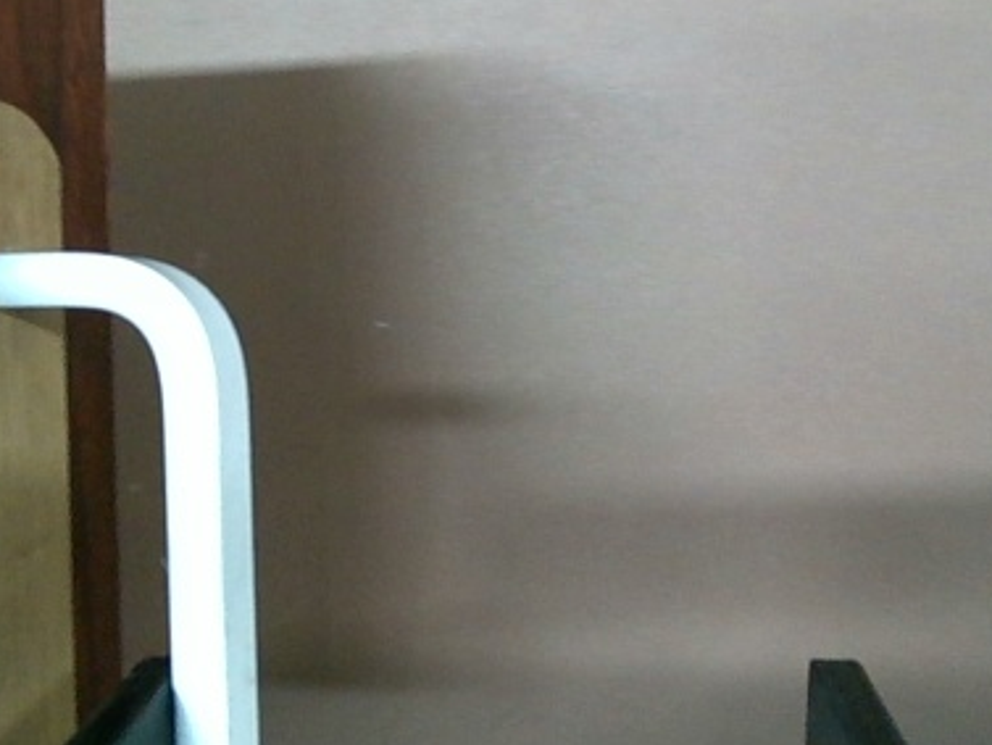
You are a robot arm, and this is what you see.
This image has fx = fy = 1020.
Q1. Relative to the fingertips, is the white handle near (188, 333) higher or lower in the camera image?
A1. Higher.

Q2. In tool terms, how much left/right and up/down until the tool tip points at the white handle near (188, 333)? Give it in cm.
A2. 4.1cm left; 6.0cm up.

